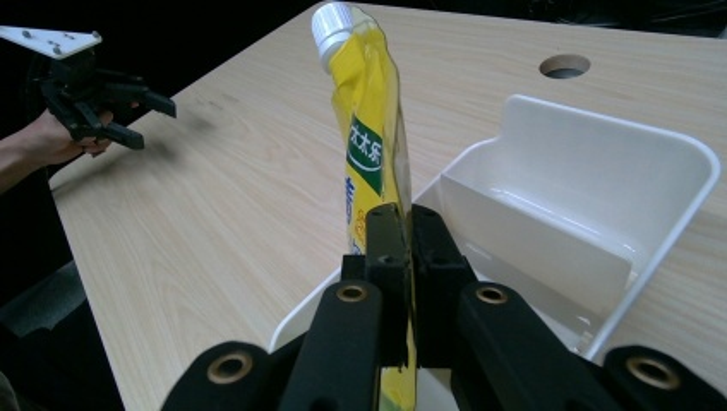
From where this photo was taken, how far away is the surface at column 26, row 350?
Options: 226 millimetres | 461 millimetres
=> 461 millimetres
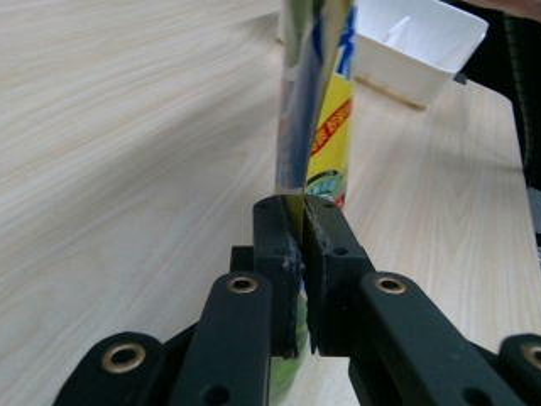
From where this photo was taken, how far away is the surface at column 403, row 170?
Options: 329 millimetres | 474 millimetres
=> 329 millimetres
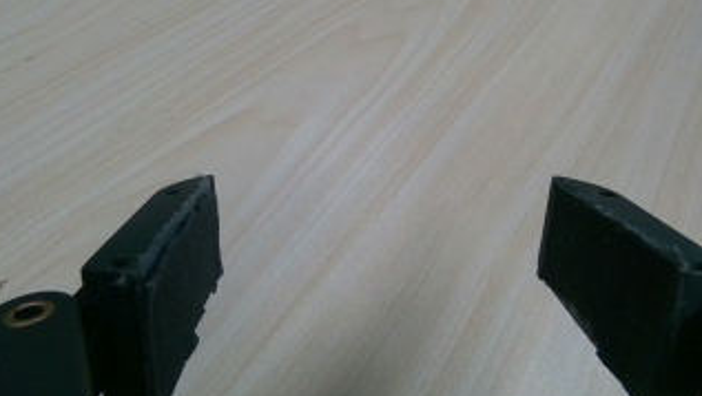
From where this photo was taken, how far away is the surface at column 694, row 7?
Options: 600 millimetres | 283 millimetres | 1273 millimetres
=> 283 millimetres
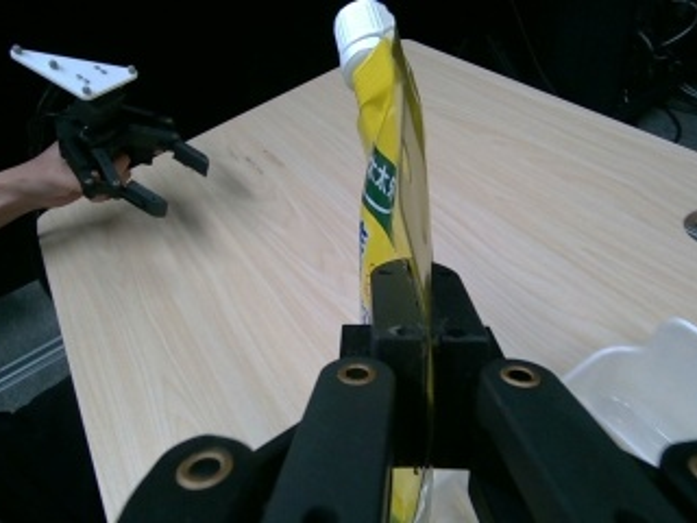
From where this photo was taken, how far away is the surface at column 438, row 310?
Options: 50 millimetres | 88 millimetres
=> 88 millimetres
